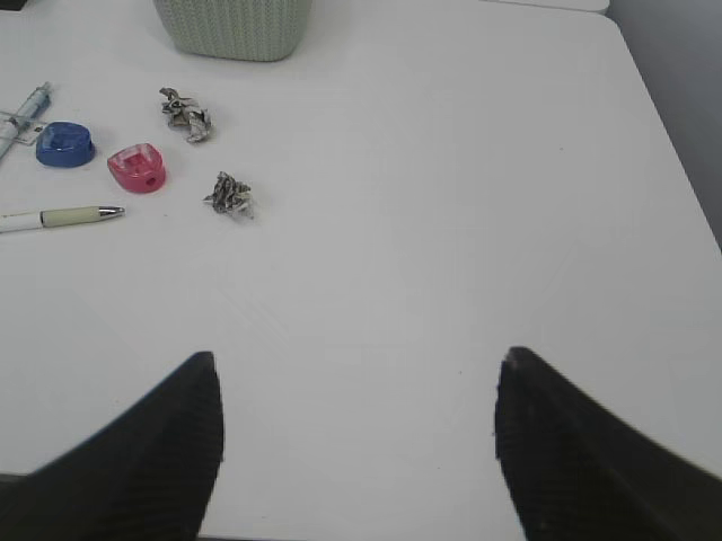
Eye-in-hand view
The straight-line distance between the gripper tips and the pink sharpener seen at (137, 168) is 36.8 centimetres.
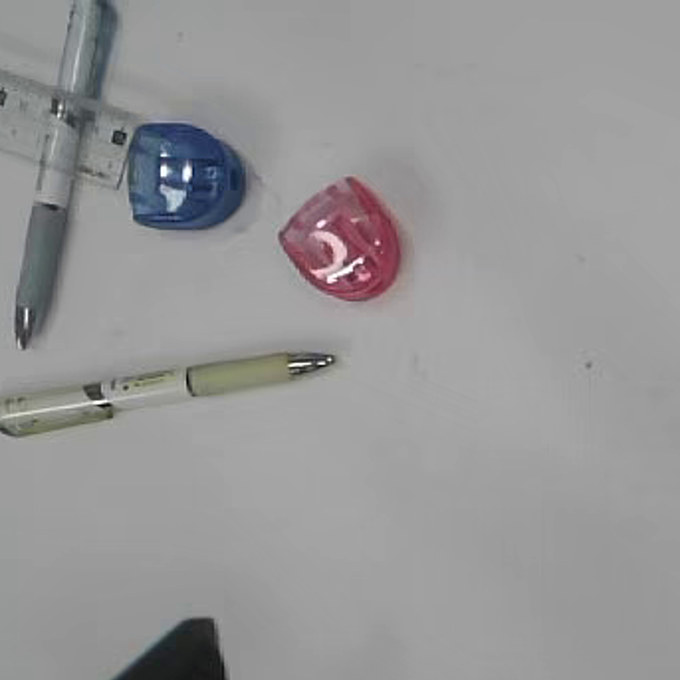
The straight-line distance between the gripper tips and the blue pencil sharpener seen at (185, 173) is 28.2 centimetres.
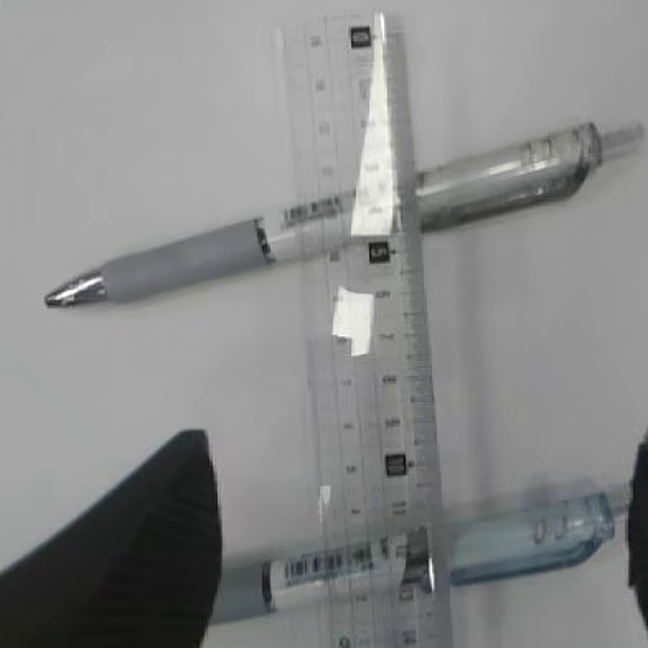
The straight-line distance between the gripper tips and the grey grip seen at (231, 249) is 9.3 centimetres.
